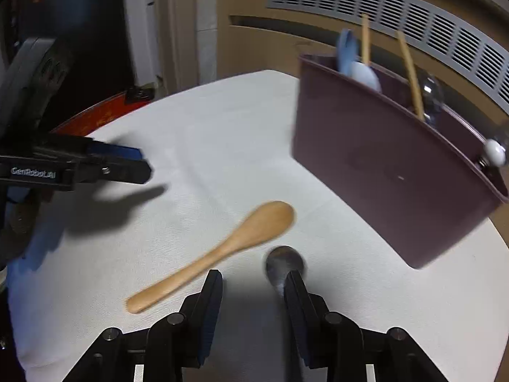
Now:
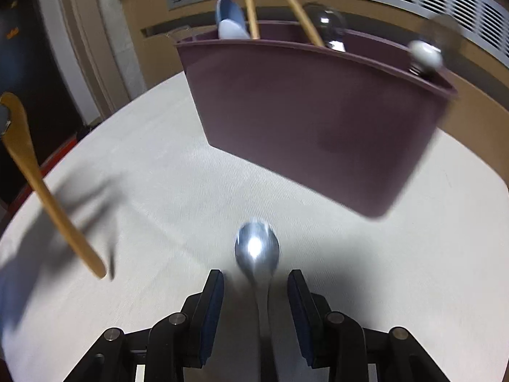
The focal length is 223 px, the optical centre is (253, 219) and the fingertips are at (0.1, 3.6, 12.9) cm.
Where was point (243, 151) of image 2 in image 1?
[325, 176]
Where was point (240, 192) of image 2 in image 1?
[314, 212]
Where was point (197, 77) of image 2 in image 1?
[309, 97]
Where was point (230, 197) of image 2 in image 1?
[306, 214]
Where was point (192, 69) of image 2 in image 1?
[307, 88]
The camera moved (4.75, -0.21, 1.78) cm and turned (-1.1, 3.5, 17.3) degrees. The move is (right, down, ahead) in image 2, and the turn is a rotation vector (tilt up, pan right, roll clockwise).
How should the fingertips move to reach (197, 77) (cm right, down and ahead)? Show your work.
In image 1: (309, 97)
Lens distortion: too large to triangulate
Depth by eye ≈ 14.3 cm
Right of the camera ≈ -4.3 cm
Down from the camera ≈ -10.9 cm
Offset = (right, down, depth) - fingertips = (-4.3, -10.9, 14.3) - (0.1, 3.6, 12.9) = (-4.4, -14.5, 1.4) cm
Would the fingertips close on that exact spot? no
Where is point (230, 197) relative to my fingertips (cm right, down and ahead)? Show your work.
In image 1: (306, 214)
Lens distortion: small
Without the rotation = (306, 214) rotated by (1.1, -3.5, -17.3) degrees = (288, 197)
Parallax in x = 288 - 230 = 58 px
Pixels from centre = 288 - 253 = 35 px
Depth = (focal length × move right - pixels from centre × move ahead) / parallax = (223 × 4.75 - 35 × 1.78) / 58 = (1059.25 - 62.3) / 58 = 996.95 / 58 = 17.2 cm
Right of the camera = (x - centre x) × depth / focal length = (230 - 253) × 17.2 / 223 = -1.8 cm
Down from the camera = (y - centre y) × depth / focal length = (197 - 219) × 17.2 / 223 = -1.7 cm
Offset = (right, down, depth) - fingertips = (-1.8, -1.7, 17.2) - (0.1, 3.6, 12.9) = (-1.9, -5.3, 4.3) cm
Would the fingertips close on that exact spot? no
